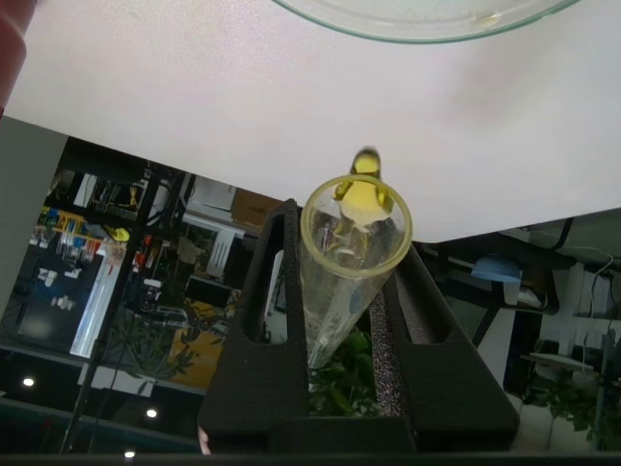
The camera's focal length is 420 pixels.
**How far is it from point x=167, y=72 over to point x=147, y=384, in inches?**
They're about 134.9 in apart.

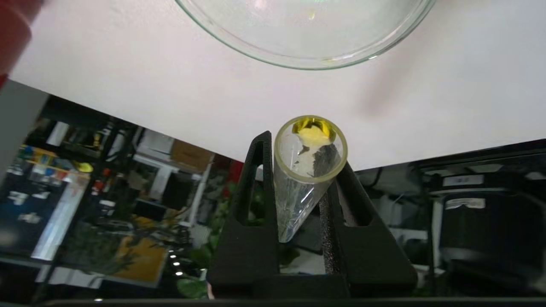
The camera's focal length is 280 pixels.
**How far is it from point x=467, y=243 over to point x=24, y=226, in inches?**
They're about 139.3 in apart.

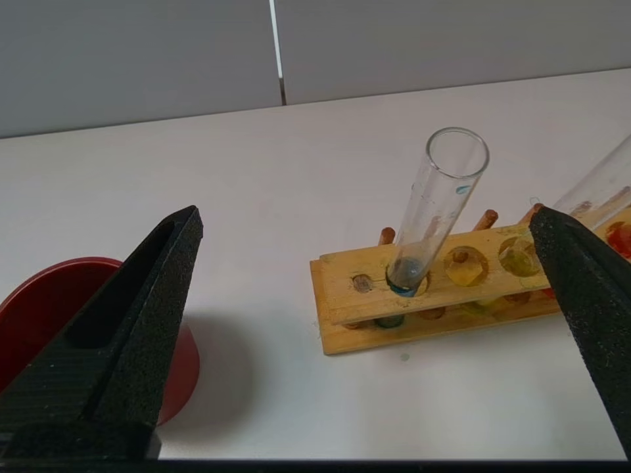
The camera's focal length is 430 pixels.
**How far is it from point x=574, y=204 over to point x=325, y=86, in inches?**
They're about 9.9 in apart.

